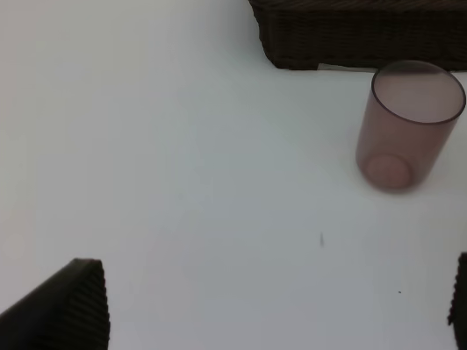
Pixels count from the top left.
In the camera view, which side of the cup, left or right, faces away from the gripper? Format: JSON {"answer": "right"}
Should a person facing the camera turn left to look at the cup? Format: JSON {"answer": "yes"}
